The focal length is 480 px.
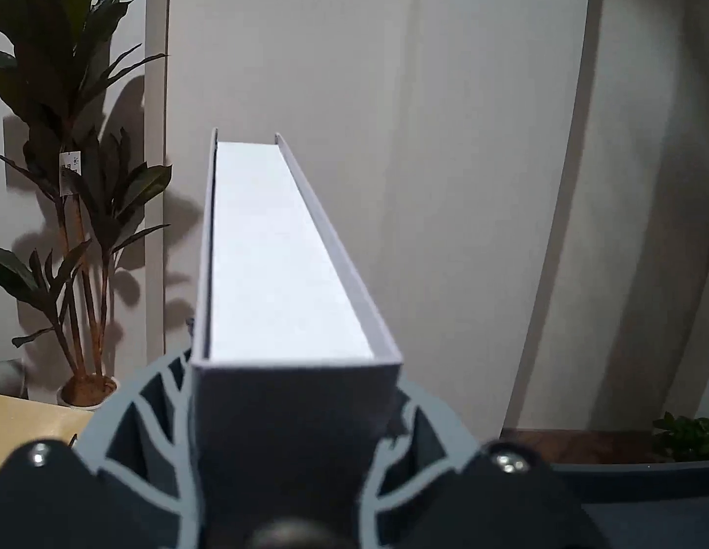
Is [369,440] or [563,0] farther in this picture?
[563,0]

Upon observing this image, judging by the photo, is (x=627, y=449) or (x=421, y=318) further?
(x=627, y=449)

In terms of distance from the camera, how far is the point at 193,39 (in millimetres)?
1444

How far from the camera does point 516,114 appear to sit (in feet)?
4.624

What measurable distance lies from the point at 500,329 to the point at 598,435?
2.724 feet

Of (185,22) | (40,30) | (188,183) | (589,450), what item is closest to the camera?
(40,30)

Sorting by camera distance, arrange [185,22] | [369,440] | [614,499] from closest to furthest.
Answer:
[369,440]
[614,499]
[185,22]

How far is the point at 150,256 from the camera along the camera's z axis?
1.553 meters

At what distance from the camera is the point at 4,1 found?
2.940ft

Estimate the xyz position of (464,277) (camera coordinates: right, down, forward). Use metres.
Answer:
(0.357, 0.012, 1.581)

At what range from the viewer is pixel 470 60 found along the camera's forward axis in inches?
53.06

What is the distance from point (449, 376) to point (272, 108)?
1.103 m

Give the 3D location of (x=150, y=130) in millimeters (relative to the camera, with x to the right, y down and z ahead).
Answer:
(-634, -449, 1391)

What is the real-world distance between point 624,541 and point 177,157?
1569mm

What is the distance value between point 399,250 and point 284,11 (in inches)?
33.79

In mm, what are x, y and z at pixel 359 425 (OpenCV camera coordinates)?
(1, 28, 89)

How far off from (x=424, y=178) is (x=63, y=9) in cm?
109.0

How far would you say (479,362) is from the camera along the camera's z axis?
1.698 m

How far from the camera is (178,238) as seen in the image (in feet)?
5.514

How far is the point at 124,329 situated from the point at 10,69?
3.020ft

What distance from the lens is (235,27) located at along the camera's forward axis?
1.440 metres

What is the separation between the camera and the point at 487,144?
1435 millimetres

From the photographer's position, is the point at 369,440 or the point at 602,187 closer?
the point at 369,440
